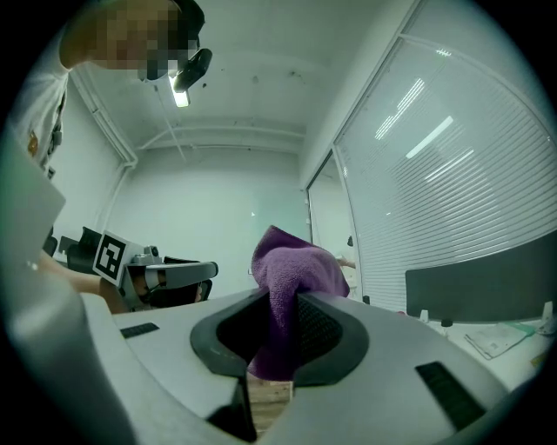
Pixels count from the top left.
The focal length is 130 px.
What is the distance between the camera and point 282,226 in m? Just the number.
1.94
Of point 226,176 and point 192,235, which one is farther from the camera?
point 226,176
Can you tell how far point 345,193 is from the camera in m? Just the number.
1.10
Point 305,166 is how far from the camera in m? Just the number.
2.15
How far is point 242,139 from me, looking through this camera in m? Just the number.
2.23
